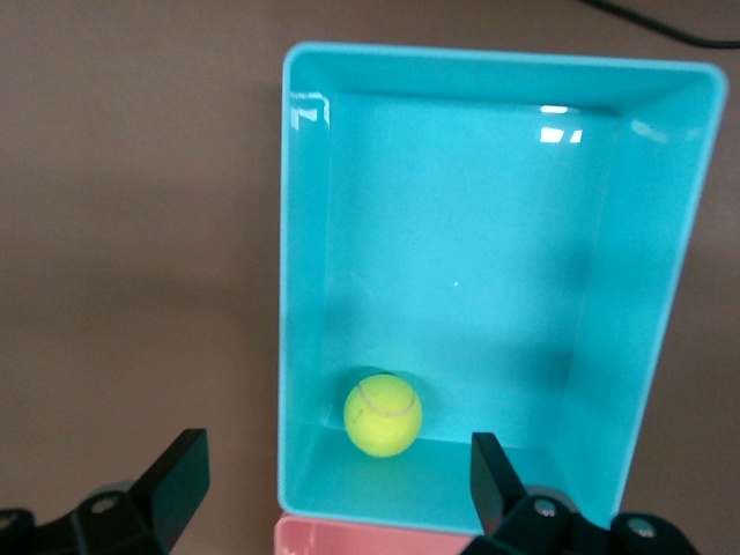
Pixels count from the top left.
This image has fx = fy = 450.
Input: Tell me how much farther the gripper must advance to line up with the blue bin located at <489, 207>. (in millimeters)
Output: About 204 millimeters.
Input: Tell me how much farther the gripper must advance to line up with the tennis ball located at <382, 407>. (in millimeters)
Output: About 183 millimeters.
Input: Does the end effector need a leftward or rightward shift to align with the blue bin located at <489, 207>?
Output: Right!
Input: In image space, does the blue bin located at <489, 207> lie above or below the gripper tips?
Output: Above.
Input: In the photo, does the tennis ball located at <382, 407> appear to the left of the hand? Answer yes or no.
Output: No
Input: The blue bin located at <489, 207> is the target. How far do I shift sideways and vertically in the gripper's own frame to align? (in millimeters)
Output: 106 millimeters to the right, 94 millimeters up.
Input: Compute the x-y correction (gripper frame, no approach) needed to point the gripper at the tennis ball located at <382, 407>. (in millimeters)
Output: 20 millimeters to the right, 63 millimeters down.
